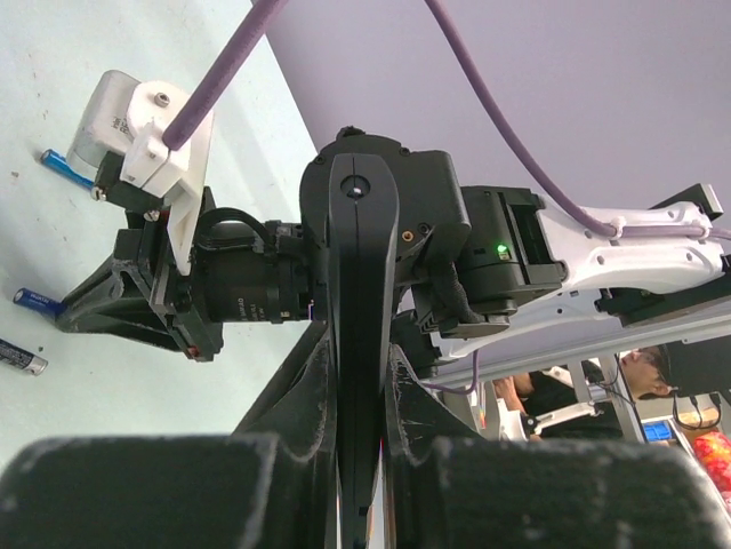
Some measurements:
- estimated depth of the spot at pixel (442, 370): 88.9 centimetres.
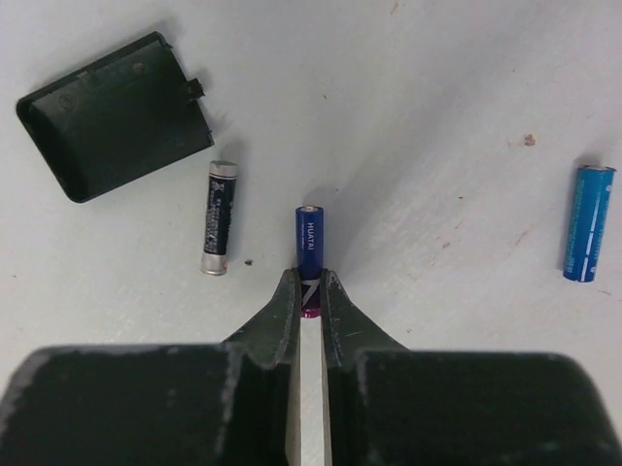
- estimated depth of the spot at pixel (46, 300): 15.9 centimetres.
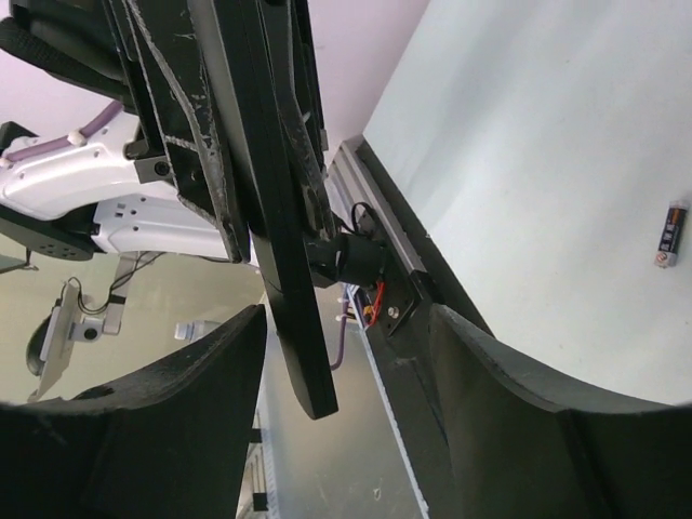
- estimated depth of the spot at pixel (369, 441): 50.6 centimetres.
